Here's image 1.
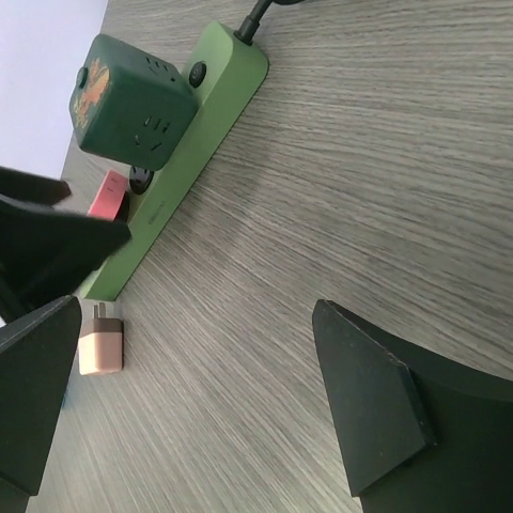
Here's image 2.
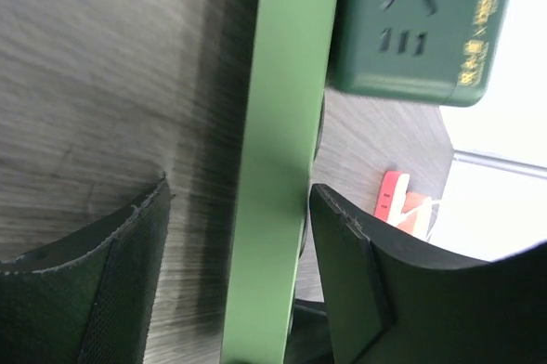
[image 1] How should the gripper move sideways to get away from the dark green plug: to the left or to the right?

right

